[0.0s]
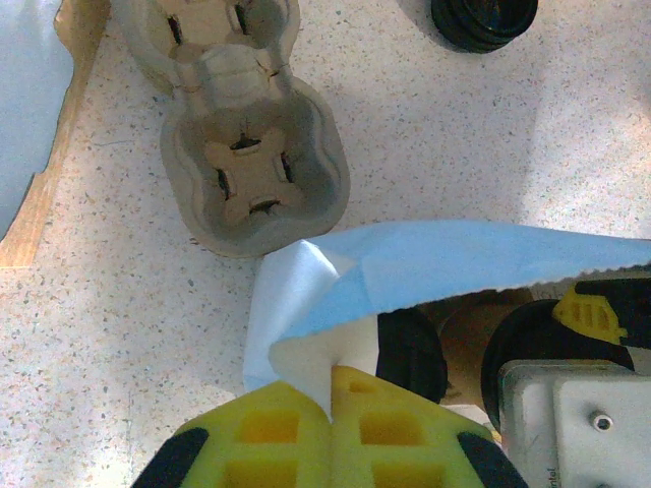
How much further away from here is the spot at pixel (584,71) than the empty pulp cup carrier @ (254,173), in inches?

Approximately 4.8 inches

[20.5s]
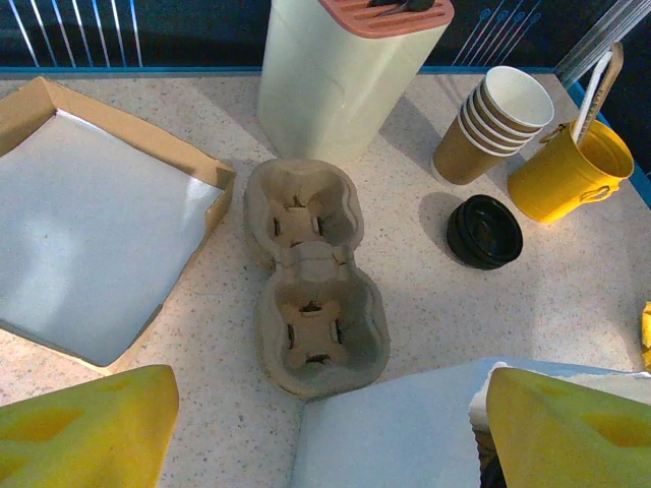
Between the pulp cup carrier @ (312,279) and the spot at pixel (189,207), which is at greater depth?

The spot at pixel (189,207)

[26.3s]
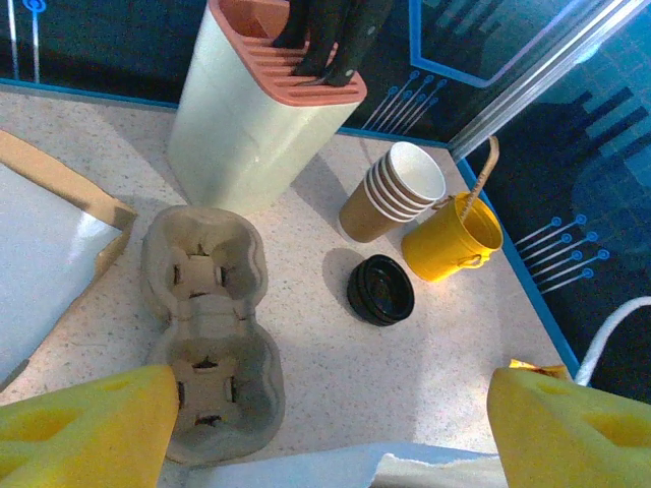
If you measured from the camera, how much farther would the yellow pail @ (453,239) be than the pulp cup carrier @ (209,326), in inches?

Approximately 9.0 inches

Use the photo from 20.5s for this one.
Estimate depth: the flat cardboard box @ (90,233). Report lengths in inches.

Approximately 14.5 inches

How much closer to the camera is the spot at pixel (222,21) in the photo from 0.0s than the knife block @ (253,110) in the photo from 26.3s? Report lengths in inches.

2.5 inches

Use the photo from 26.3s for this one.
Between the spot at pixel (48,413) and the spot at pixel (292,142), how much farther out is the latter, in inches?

Approximately 12.0 inches

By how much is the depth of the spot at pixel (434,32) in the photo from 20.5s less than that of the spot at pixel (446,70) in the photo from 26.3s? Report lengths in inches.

13.1 inches

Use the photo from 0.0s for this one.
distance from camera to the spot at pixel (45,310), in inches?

Approximately 10.8 inches

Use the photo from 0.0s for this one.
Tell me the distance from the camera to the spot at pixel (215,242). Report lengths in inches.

Approximately 9.0 inches

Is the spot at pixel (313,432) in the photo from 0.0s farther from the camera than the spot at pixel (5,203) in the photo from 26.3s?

No

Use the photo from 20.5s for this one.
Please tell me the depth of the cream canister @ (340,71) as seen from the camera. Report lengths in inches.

Approximately 13.4 inches

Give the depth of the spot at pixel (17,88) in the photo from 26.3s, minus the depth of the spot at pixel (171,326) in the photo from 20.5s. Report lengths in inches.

2.6 inches

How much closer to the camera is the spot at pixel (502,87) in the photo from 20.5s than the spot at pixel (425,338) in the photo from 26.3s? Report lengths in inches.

4.1 inches

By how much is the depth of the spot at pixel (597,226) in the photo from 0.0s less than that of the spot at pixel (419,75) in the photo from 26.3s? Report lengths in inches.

11.0 inches

